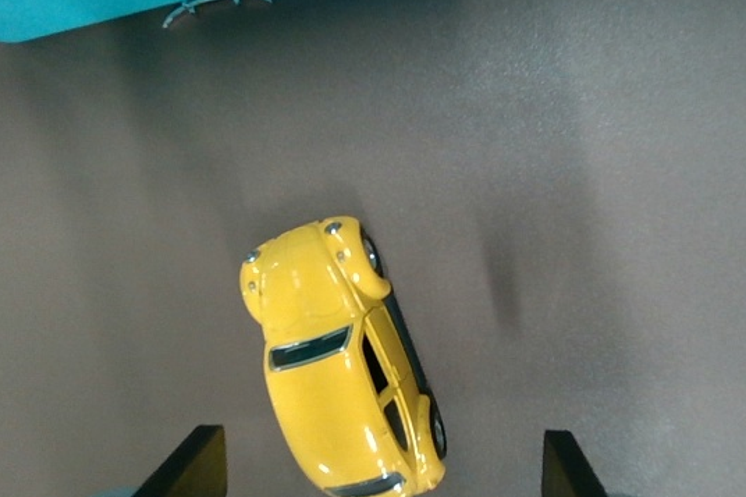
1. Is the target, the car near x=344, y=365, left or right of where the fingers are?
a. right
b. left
b
